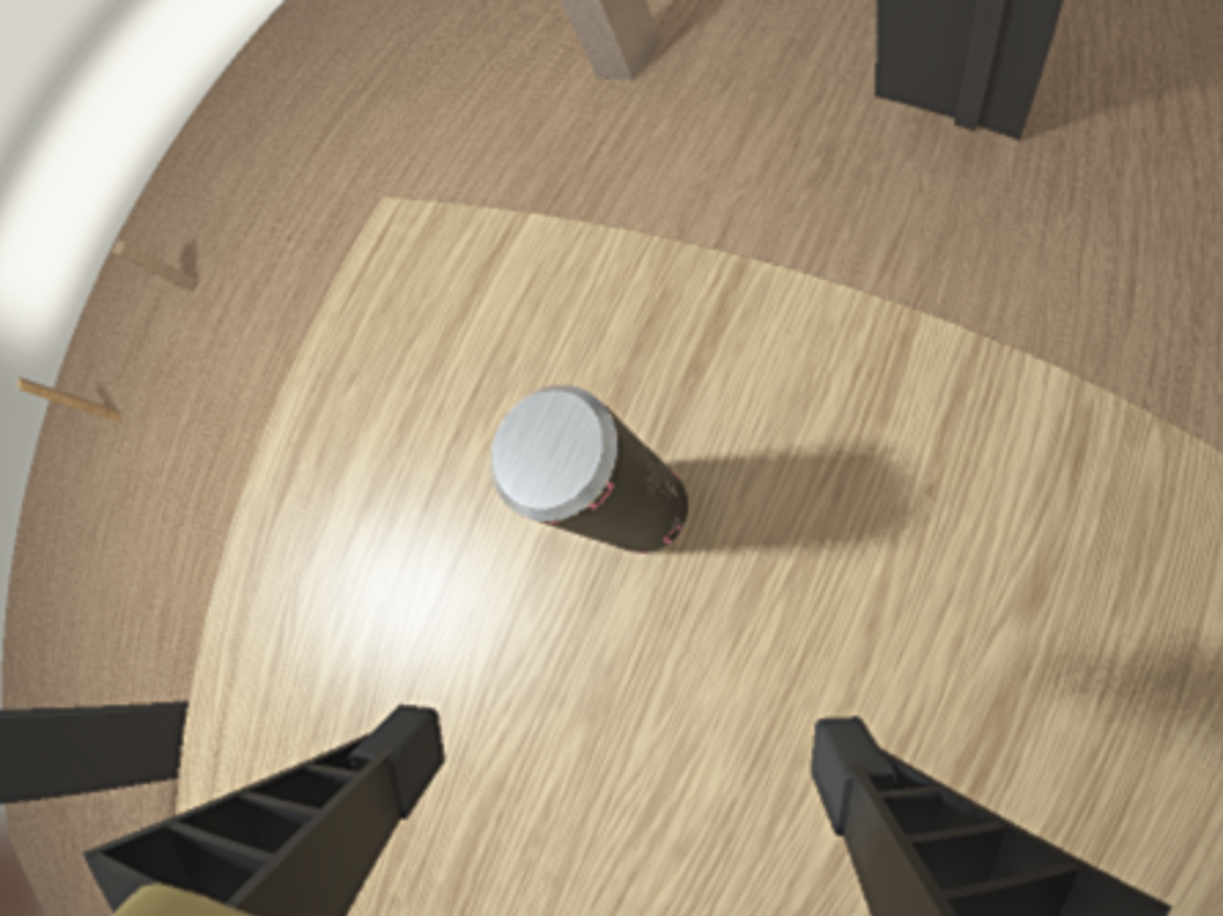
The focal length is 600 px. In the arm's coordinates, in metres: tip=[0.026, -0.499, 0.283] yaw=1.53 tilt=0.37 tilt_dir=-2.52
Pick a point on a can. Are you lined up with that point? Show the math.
Can: at (585, 473)
Where the gripper would land: (740, 664)
Offset right in the picture ≈ -0.039 m
Offset up in the picture ≈ 0.077 m
Picture right, in the arm's axes = (cos(yaw), sin(yaw)) = (cos(1.53), sin(1.53)) = (0.041, 0.999)
Picture up, in the arm's axes = (-sin(yaw), cos(yaw)) = (-0.999, 0.041)
Move = offset right · picture right + offset up · picture up = -0.039 · (0.041, 0.999) + 0.077 · (-0.999, 0.041) = (-0.079, -0.036) m
New position = tip + move = (0.026, -0.499) + (-0.079, -0.036) = (-0.053, -0.535) m
Distance to move = √((-0.079)² + (-0.036)²) = 0.087 m
Lined up (within 0.02 m)? 0.087 ≥ 0.02, so no
